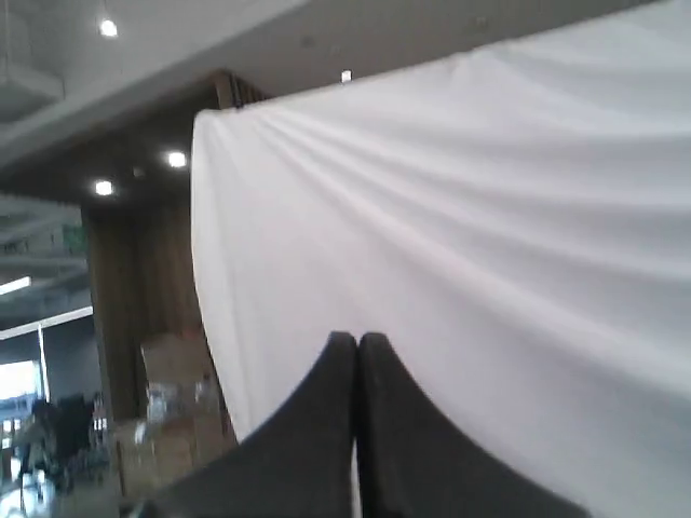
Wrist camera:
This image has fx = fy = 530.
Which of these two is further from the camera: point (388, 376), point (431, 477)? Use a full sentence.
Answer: Between point (388, 376) and point (431, 477), the more distant from the lens is point (388, 376).
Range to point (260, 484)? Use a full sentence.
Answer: The distance from the camera to point (260, 484) is 2.4 inches.
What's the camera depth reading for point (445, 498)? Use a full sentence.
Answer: In camera coordinates, point (445, 498) has a depth of 2.3 inches.
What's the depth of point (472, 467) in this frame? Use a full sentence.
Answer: The distance from the camera to point (472, 467) comes out to 2.6 inches.
